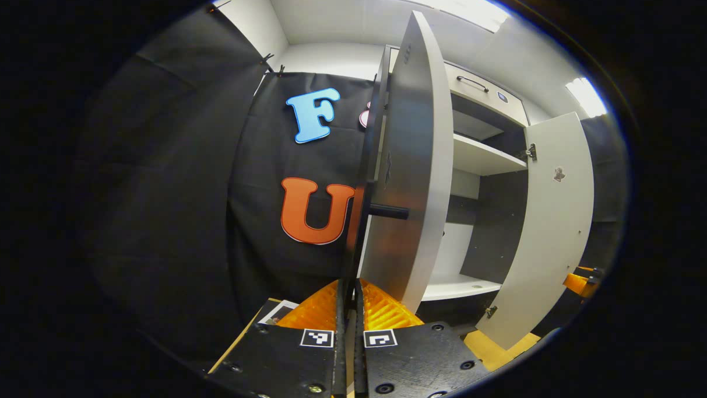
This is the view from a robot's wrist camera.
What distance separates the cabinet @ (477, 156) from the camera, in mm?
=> About 425 mm
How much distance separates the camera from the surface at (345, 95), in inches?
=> About 31.5 in
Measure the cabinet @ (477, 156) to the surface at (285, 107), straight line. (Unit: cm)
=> About 82.5 cm
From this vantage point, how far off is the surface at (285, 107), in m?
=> About 0.747 m
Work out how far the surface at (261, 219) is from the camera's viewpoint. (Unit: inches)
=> About 26.8 in
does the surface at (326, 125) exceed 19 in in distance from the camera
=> Yes
